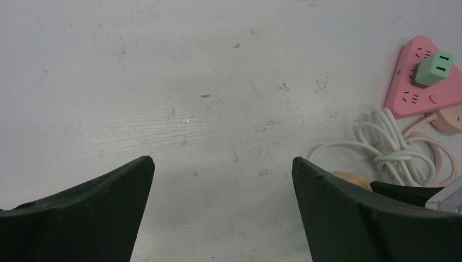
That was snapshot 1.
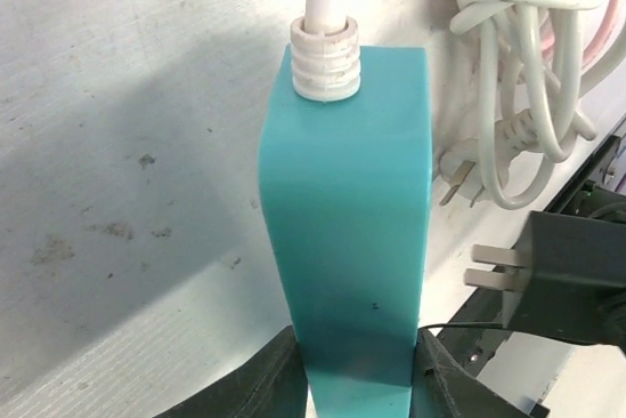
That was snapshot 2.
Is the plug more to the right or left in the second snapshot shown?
right
